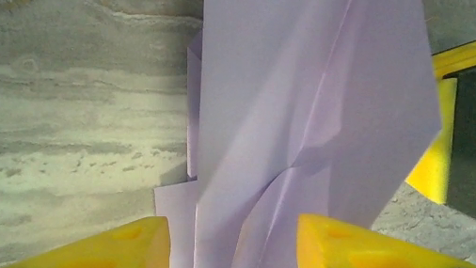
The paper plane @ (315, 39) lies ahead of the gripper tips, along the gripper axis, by 5.6 centimeters.
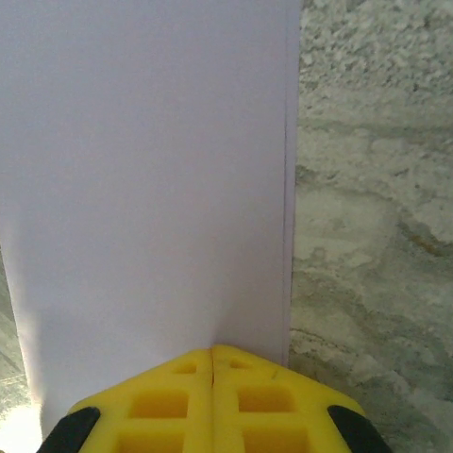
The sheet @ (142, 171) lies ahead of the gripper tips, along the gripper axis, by 2.0 centimeters.
